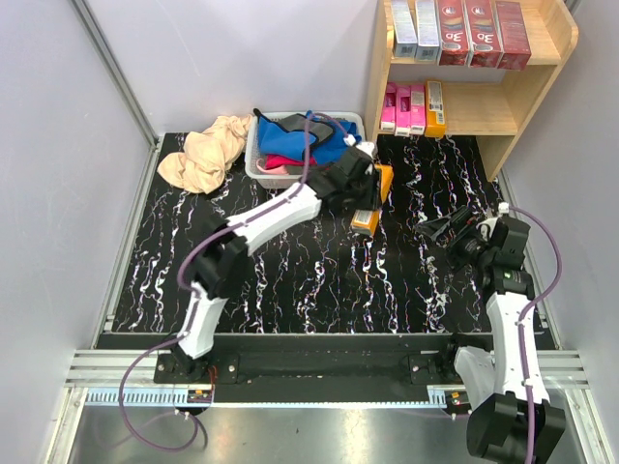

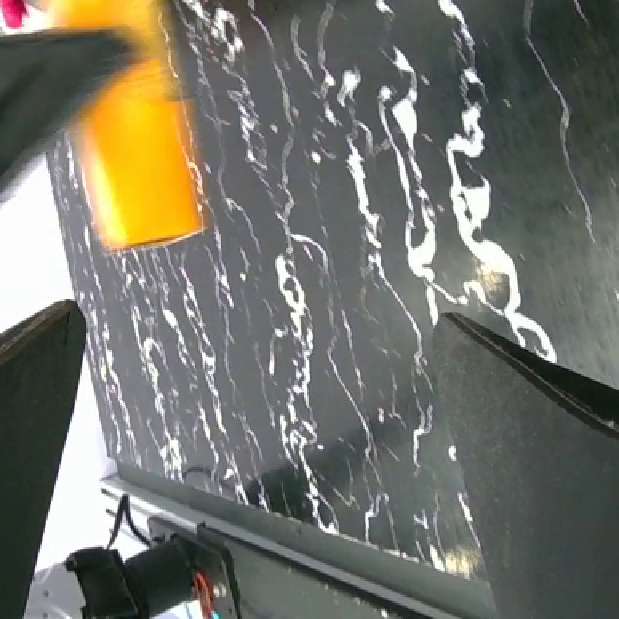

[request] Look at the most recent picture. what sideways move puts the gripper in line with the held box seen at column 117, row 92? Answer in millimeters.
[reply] Left by 53 millimeters.
